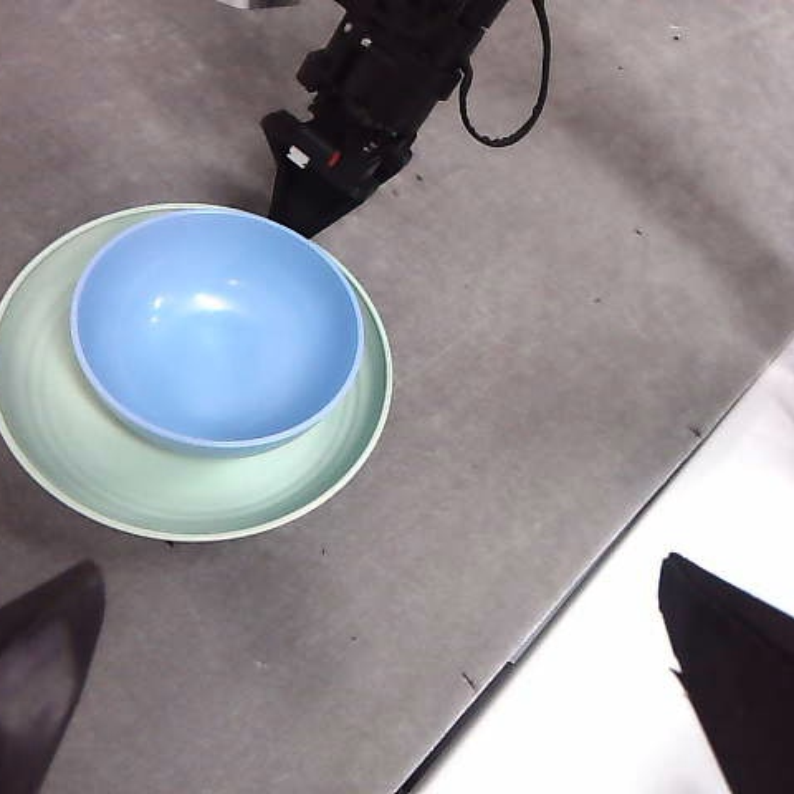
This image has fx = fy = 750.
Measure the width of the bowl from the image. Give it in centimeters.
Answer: 13.3
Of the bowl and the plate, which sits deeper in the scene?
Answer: bowl
